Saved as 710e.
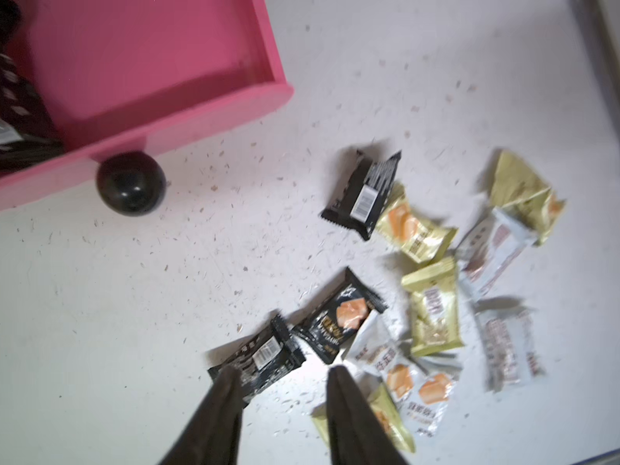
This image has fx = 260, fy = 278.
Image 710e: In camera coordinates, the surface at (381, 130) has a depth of 26 centimetres.
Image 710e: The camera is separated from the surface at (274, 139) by 25 centimetres.
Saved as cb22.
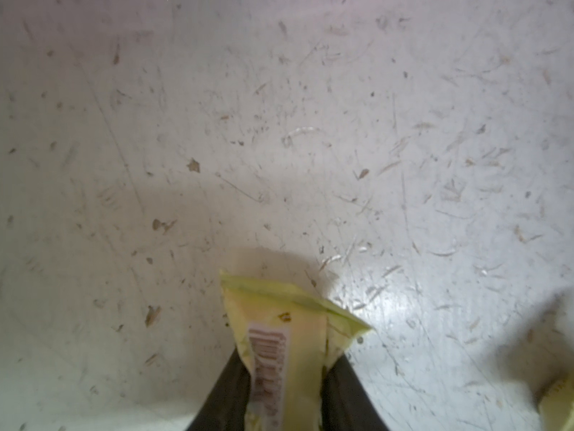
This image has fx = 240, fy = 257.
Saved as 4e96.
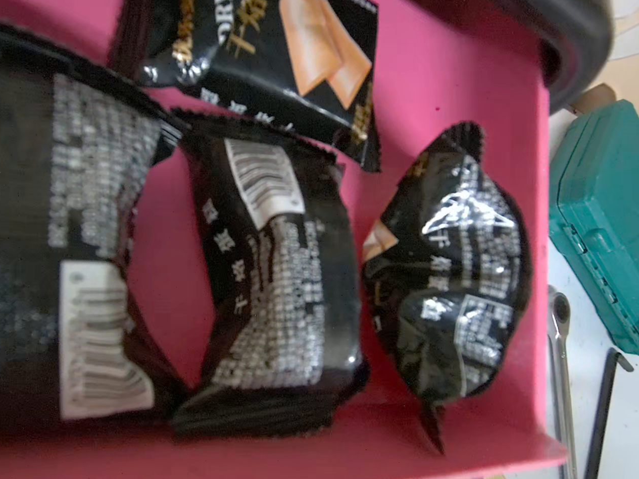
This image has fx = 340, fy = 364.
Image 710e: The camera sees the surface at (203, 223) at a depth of 25 centimetres.
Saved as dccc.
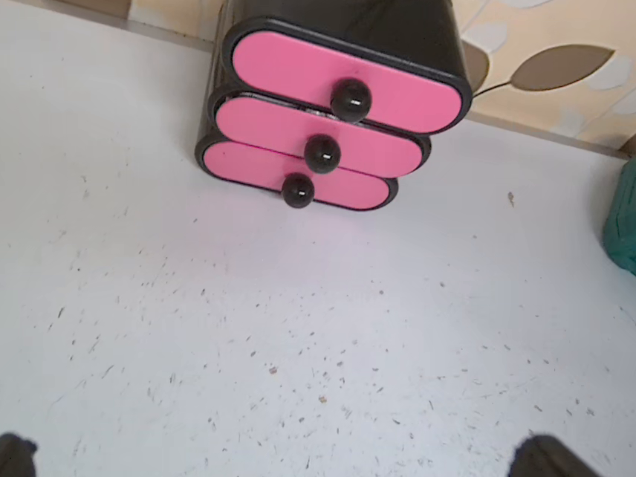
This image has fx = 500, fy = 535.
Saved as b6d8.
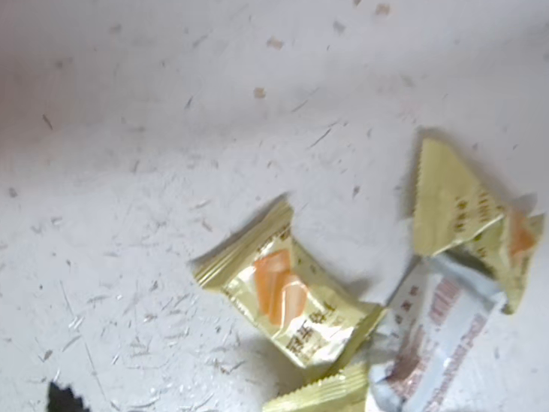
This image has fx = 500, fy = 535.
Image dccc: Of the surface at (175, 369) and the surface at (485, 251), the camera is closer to the surface at (175, 369).
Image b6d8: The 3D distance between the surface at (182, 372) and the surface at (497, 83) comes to 21 centimetres.
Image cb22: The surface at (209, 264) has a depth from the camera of 9 centimetres.
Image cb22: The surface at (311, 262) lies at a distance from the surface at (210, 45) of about 8 centimetres.
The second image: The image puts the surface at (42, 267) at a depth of 9 centimetres.
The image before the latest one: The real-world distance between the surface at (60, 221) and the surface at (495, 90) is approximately 54 centimetres.
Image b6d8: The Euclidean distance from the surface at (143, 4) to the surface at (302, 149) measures 10 centimetres.
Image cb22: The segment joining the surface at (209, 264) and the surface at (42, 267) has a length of 6 centimetres.
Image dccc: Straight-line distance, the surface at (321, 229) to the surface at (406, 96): 16 centimetres.
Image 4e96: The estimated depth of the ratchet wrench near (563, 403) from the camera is 40 centimetres.
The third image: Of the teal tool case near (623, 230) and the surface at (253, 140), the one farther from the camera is the teal tool case near (623, 230).
